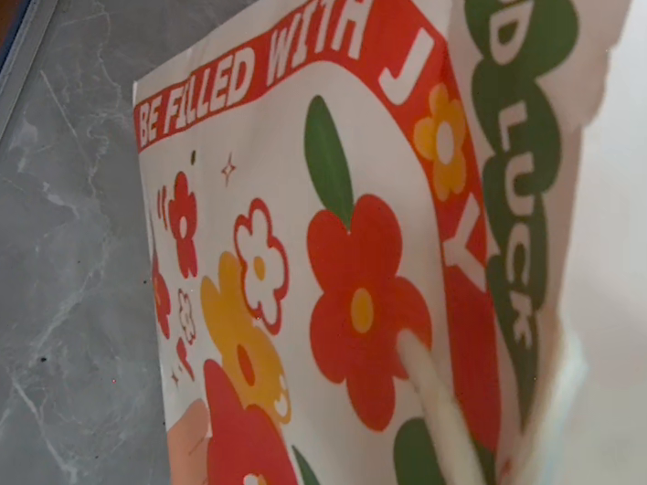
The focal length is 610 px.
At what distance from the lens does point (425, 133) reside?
9.4 centimetres

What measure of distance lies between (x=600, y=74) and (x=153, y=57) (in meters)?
0.378

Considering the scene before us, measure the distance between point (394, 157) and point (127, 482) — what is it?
317 mm

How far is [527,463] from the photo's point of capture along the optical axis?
7.3 centimetres

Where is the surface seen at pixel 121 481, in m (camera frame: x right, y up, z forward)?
(-0.096, -0.112, 0.373)

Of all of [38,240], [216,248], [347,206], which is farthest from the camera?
[38,240]

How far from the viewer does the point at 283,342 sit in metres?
0.145

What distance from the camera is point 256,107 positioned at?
14.2 centimetres

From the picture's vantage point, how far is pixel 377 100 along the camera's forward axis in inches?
4.04

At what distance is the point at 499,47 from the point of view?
3.11 inches

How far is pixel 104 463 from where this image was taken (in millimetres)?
376

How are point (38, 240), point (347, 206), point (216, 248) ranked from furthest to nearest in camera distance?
point (38, 240)
point (216, 248)
point (347, 206)

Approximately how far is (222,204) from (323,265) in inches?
1.86

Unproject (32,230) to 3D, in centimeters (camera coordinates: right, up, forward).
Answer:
(-15.4, 1.0, 40.2)

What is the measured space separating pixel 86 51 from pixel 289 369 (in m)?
0.330

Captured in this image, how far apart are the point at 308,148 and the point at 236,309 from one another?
5.5cm

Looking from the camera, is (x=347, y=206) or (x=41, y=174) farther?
(x=41, y=174)

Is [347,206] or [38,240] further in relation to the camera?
[38,240]

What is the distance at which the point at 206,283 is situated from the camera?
0.597 ft

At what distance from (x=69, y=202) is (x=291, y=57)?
30.4 centimetres

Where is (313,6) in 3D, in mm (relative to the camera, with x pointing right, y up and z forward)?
(-1, 43, 121)

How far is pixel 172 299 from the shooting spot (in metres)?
0.211
